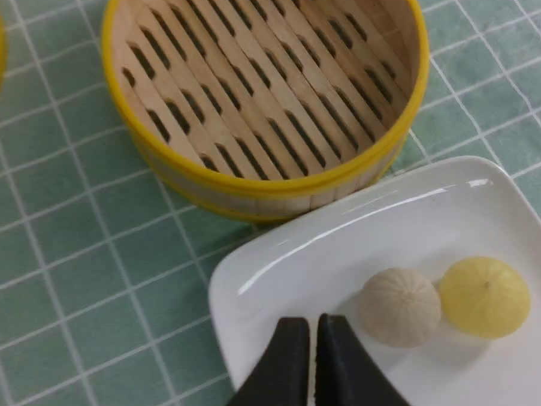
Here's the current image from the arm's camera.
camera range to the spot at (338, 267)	14.4 inches.
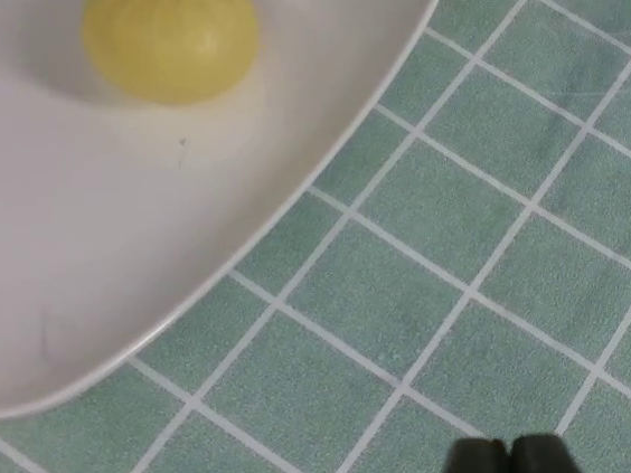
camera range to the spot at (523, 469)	4.0 inches.
